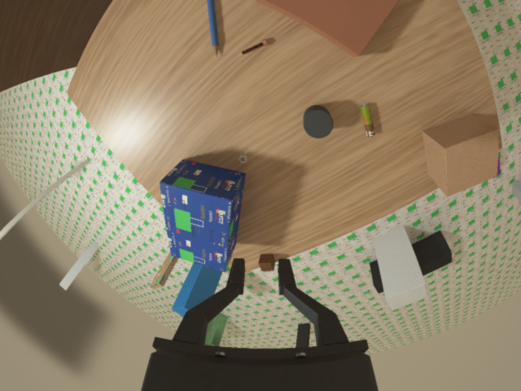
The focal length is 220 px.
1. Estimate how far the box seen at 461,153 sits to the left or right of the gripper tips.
0.283 metres right
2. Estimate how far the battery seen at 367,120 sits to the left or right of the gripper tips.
0.155 metres right
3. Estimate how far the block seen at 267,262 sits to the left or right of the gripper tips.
0.012 metres right
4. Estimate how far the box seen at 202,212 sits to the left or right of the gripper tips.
0.098 metres left
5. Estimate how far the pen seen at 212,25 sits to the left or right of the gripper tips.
0.073 metres left
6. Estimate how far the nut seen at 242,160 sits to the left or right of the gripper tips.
0.034 metres left
